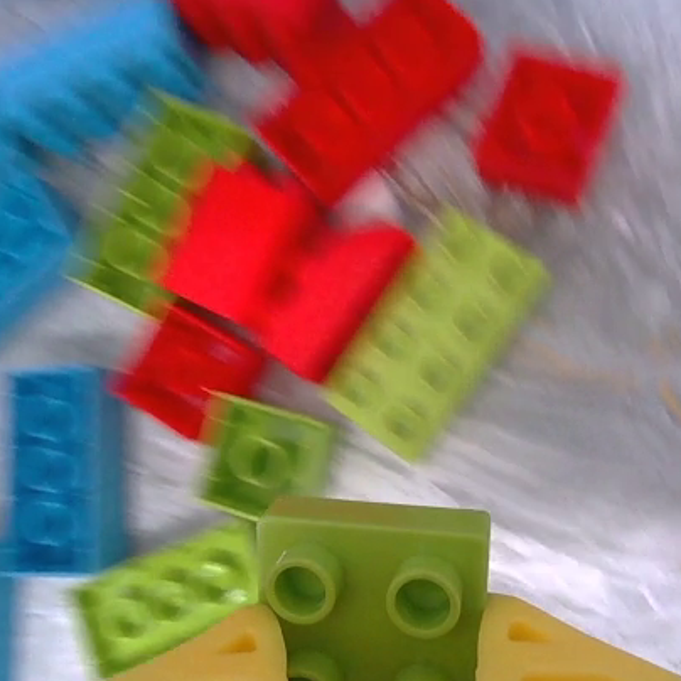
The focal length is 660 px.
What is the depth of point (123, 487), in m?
0.21
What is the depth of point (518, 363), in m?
0.19
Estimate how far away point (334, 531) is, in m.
0.09
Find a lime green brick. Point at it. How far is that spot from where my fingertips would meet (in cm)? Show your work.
Where the fingertips would meet: at (378, 644), depth: about 9.3 cm
Lime green brick: at (378, 639), depth: about 8.8 cm
Ahead = object depth - fingertip depth = 8.8 - 9.3 = -0.5 cm
Right of the fingertips: about 0.0 cm
Down from the fingertips: about -0.3 cm
Distance = sqrt(ahead^2 + right^2 + down^2) = sqrt((-0.5)^2 + 0.0^2 + (-0.3)^2) = 0.6 cm
